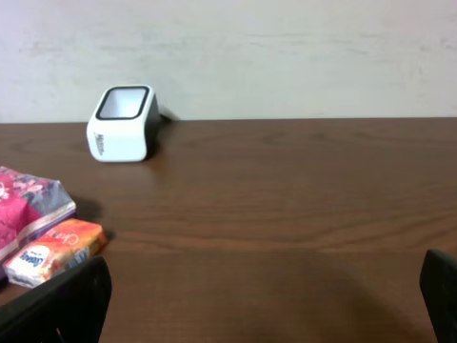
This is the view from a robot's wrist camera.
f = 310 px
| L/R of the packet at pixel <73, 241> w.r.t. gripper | Left. |
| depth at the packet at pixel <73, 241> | 11.6 inches. |
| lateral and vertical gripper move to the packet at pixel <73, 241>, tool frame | 7.1 inches to the left; 4.5 inches down. |
